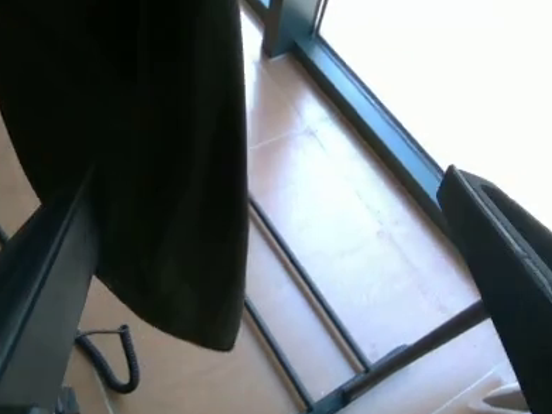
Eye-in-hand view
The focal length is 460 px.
does the point at (319, 229) sit further than 200 cm away from the lens
(yes/no) -> No.
depth of the point at (418, 222)
Answer in a sentence. -> Its depth is about 120.3 cm.
At what distance from the camera does the point at (112, 379) appear? Answer in a sentence. -> I'd estimate 94.9 cm.
From where this photo was taken, how far away is the point at (288, 317)? Answer in a sentence. -> That's 105.1 cm.
